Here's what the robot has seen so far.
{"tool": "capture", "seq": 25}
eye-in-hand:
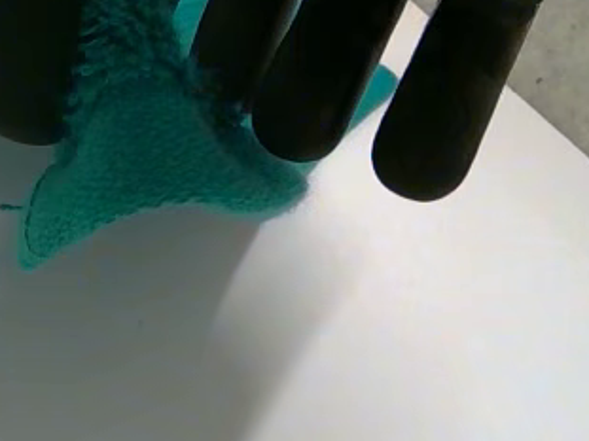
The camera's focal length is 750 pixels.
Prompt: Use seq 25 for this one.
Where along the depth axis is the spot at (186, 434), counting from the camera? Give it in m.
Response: About 0.185 meters

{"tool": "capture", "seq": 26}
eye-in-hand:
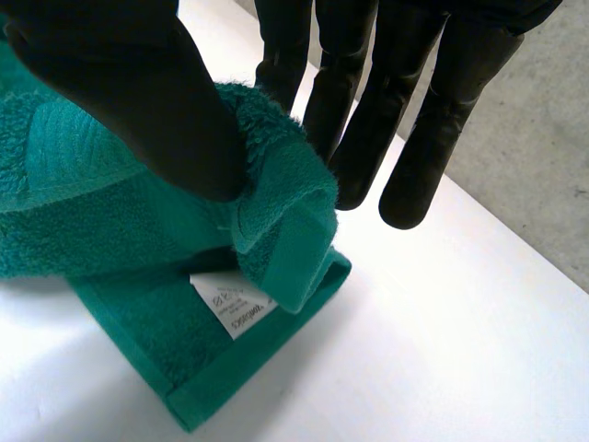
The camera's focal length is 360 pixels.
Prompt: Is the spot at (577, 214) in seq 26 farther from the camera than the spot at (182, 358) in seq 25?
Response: Yes

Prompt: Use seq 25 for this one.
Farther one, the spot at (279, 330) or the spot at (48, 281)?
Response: The spot at (279, 330)

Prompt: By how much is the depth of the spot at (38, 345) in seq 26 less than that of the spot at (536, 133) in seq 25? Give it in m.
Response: 0.392 meters

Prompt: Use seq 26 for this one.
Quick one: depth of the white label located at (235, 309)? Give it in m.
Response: About 0.213 meters

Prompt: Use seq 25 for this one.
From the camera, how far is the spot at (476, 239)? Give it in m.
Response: About 0.359 meters

